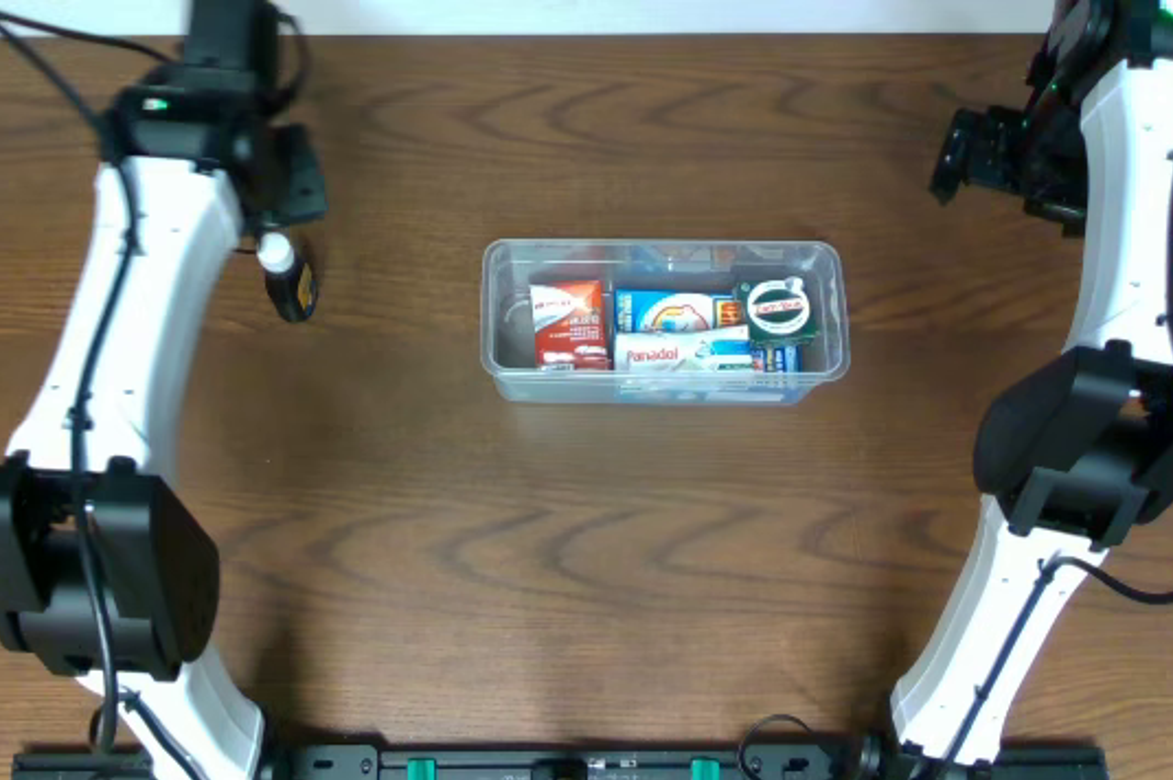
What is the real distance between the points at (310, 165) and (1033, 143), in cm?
50.8
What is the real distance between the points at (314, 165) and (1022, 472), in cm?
50.4
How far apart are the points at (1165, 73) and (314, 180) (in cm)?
53.3
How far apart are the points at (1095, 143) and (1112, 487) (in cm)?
20.0
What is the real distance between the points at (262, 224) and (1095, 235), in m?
0.535
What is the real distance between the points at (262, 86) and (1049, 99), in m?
0.509
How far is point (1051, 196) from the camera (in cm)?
73.2
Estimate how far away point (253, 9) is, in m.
0.615
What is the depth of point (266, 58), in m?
0.625
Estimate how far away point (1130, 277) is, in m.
0.526
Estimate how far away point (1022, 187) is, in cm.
73.8
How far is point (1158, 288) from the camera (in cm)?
52.1
